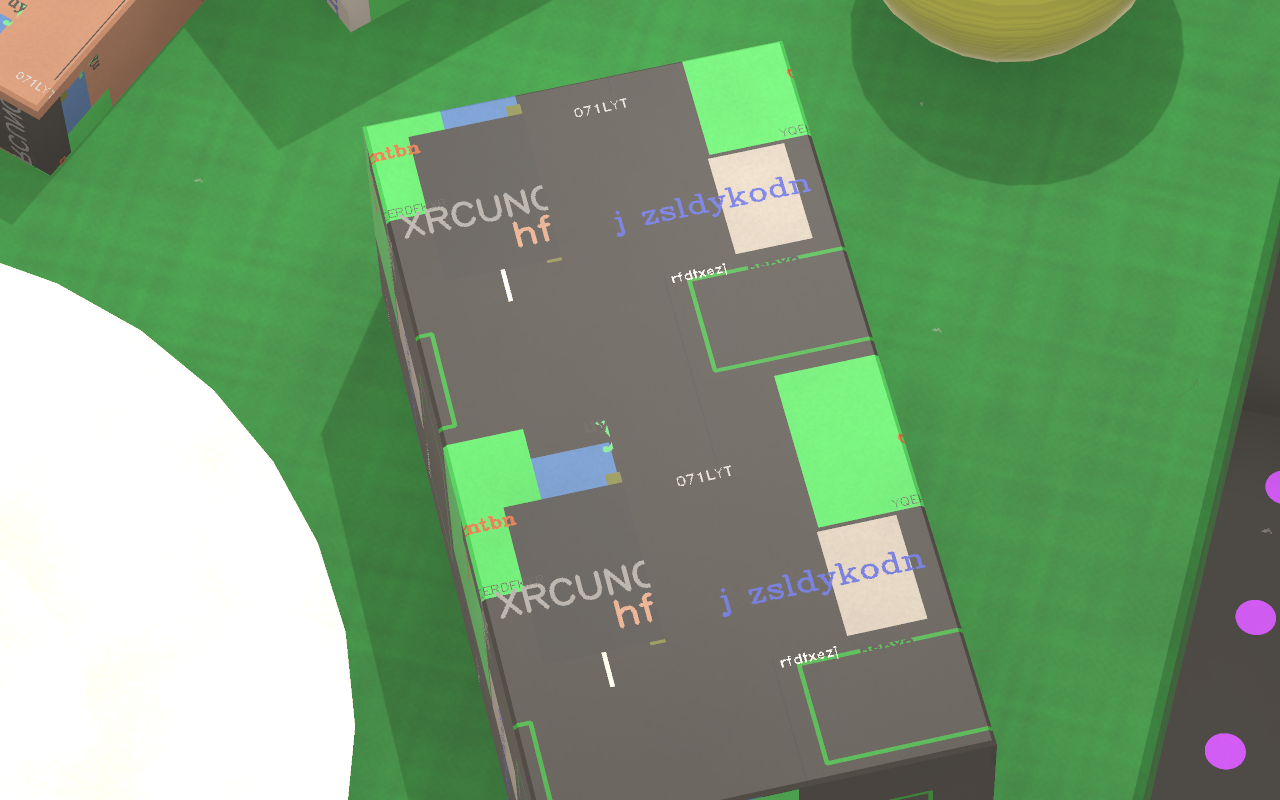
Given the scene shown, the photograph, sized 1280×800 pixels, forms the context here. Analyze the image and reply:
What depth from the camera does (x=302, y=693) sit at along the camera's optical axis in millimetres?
1081

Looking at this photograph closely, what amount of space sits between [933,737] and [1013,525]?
0.348 ft

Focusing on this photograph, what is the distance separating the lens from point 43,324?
1129 millimetres

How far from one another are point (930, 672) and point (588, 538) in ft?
0.235

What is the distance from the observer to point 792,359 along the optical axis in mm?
1066

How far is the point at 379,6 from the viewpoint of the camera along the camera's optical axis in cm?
118.6

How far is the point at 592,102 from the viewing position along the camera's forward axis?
1.099 meters

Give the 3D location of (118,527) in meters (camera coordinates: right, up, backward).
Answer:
(-0.106, -0.026, -1.110)

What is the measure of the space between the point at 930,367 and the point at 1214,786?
2.342 feet

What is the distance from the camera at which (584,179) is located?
1.089 metres

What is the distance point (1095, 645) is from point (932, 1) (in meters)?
0.143

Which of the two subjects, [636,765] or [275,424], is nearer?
[636,765]

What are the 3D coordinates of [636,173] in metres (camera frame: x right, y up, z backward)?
(-0.001, 0.045, -1.090)

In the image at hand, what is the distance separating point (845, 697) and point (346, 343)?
170mm

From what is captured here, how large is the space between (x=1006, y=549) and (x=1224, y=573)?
2.514 feet

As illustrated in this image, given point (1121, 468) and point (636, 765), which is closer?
point (636, 765)

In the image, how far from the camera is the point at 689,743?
102.1cm

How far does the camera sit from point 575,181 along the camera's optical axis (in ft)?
3.573

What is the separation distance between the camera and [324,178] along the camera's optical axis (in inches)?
45.96

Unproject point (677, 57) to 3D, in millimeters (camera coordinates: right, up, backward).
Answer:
(8, 74, -1182)

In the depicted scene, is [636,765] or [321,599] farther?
[321,599]
